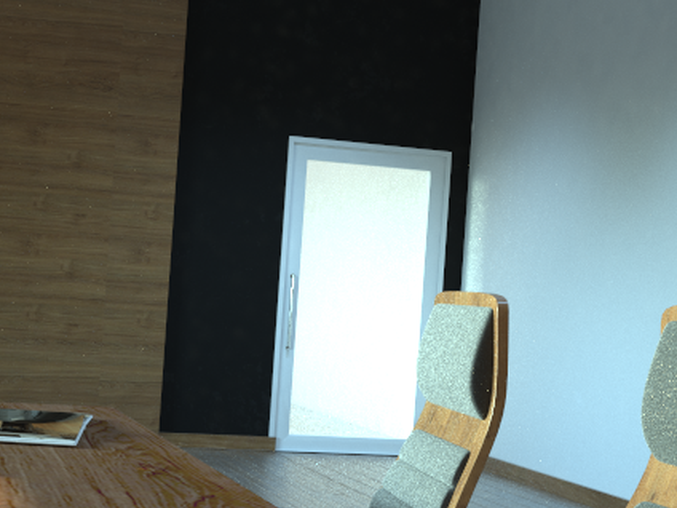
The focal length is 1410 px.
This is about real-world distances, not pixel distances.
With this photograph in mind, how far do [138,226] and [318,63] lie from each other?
5.61 ft

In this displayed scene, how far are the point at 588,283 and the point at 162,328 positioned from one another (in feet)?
9.25

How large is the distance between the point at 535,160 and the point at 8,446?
699 cm

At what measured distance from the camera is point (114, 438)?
2.69 metres

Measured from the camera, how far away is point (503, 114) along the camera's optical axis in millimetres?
9648

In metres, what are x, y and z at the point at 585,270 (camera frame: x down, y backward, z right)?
(0.10, -8.39, 1.45)

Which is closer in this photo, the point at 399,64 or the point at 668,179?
the point at 668,179

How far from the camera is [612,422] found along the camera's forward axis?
7.96m

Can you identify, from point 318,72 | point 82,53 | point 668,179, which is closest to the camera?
point 668,179

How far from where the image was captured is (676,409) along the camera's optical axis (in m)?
1.78

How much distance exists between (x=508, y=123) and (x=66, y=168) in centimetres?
295

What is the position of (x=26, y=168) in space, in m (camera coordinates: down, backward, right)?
(-0.55, -9.04, -2.01)

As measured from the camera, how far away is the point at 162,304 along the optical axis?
9319mm

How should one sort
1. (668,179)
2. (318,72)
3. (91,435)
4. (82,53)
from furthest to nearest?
(318,72) → (82,53) → (668,179) → (91,435)

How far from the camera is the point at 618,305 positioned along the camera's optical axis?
7991 mm

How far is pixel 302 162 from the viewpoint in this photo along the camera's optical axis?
9.74m

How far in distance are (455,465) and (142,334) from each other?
280 inches

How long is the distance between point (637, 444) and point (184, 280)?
3.31 m

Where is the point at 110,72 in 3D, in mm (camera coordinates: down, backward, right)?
(-1185, -9228, -1490)

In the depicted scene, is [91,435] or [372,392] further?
[372,392]

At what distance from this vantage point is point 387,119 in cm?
993

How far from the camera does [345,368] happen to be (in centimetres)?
986

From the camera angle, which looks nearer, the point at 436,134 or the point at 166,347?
the point at 166,347
